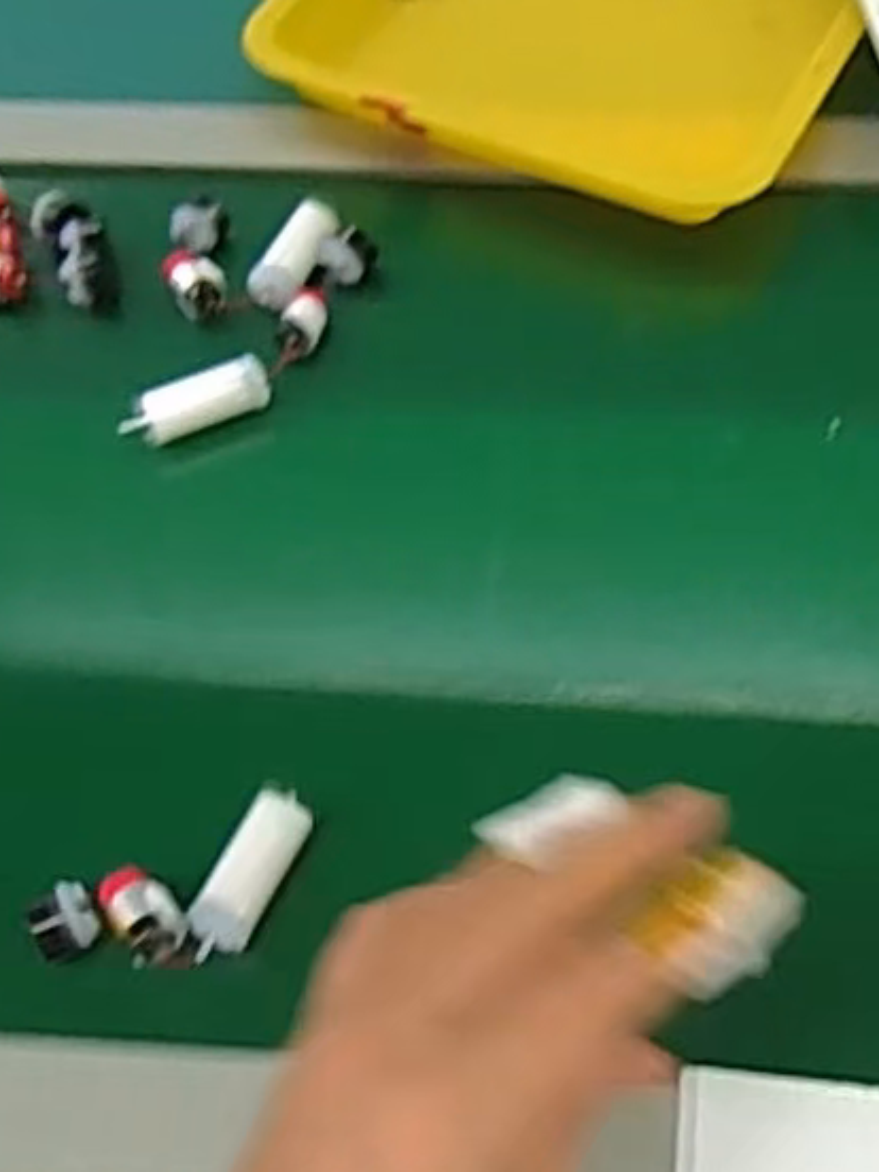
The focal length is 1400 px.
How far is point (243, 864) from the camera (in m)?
0.44
